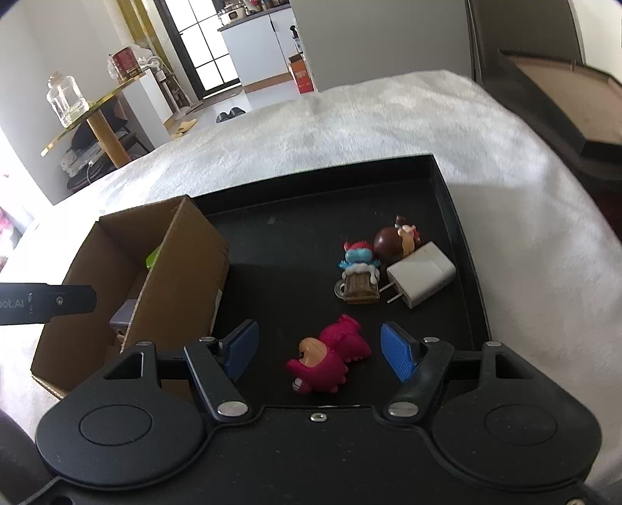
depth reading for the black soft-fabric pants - not found
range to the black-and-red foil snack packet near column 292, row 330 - can't see any black-and-red foil snack packet
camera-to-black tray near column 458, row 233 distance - 22.1 centimetres
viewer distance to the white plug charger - 21.6 centimetres
